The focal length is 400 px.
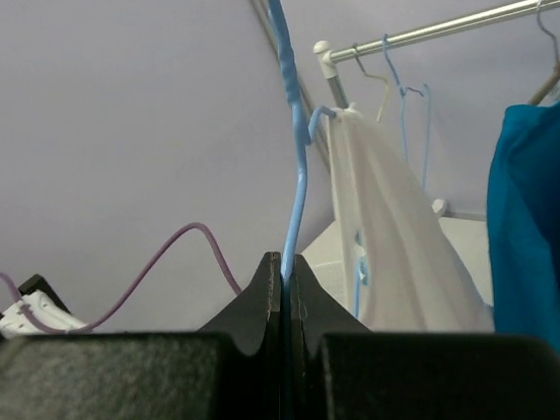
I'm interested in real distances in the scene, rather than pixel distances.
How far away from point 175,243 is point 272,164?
328mm

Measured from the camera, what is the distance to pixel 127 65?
2.690ft

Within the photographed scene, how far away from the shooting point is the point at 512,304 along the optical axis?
0.421 m

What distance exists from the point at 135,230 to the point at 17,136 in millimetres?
281

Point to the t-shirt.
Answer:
[388, 235]

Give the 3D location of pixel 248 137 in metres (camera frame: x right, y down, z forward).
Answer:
(-0.080, -0.183, 1.007)

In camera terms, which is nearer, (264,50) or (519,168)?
(519,168)

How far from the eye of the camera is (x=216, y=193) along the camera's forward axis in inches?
38.37

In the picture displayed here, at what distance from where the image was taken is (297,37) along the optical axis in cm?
98.6

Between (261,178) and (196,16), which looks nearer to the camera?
(196,16)

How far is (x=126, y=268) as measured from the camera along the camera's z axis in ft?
2.847

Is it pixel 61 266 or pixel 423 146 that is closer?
pixel 61 266

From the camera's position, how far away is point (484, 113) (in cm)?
76.4

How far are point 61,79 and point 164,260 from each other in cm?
42.4

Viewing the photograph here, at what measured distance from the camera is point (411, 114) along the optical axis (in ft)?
2.917

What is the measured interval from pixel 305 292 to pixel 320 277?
75.6 centimetres

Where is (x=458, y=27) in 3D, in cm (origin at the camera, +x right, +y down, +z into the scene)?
(22.6, -23.1, 49.3)

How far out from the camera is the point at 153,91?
0.858 meters

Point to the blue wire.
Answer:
(301, 176)
